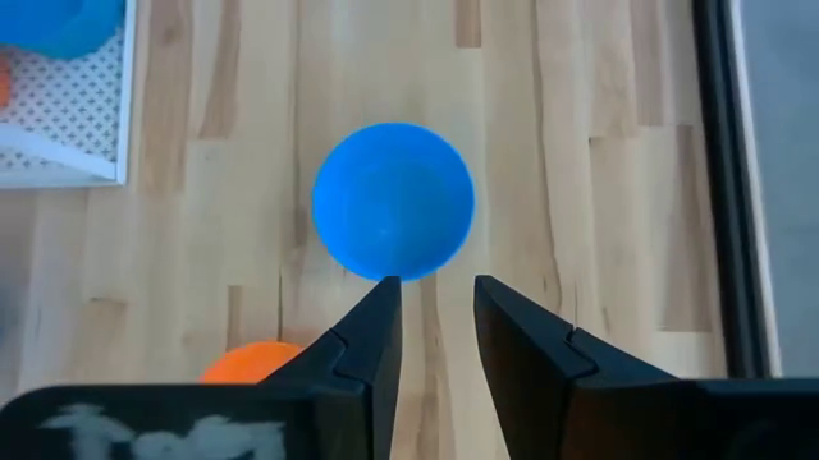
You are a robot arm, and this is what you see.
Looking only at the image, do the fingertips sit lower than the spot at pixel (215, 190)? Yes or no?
yes
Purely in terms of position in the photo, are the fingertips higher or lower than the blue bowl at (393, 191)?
lower
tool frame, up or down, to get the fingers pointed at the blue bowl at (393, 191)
down
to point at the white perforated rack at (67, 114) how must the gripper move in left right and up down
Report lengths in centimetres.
left: 32.0, then up: 2.0
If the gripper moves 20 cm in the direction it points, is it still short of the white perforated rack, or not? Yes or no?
yes
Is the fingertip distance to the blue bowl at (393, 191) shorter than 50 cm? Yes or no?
yes
